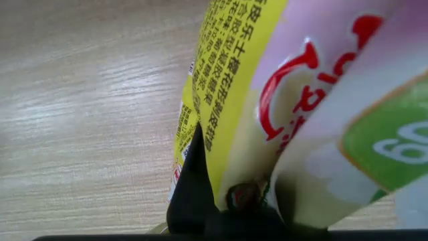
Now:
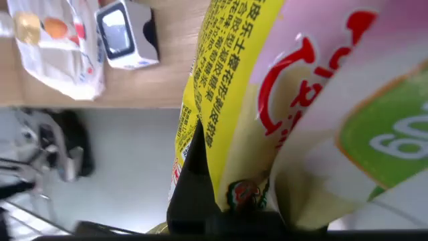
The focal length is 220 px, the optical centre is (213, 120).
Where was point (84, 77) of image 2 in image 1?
out of view
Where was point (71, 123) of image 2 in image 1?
out of view
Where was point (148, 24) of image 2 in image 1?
out of view
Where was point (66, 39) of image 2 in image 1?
out of view
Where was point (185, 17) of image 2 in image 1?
out of view
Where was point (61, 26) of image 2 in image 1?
out of view
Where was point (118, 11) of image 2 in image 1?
out of view
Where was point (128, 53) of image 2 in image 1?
out of view
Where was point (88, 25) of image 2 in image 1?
out of view
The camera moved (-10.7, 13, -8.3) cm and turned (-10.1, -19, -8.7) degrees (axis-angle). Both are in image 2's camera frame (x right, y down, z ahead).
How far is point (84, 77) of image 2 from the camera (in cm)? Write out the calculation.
Match in image 1: out of view, so can't triangulate
Estimated depth: about 48.5 cm
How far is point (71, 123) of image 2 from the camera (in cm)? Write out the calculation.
Match in image 1: out of view, so can't triangulate
Estimated depth: about 203.4 cm
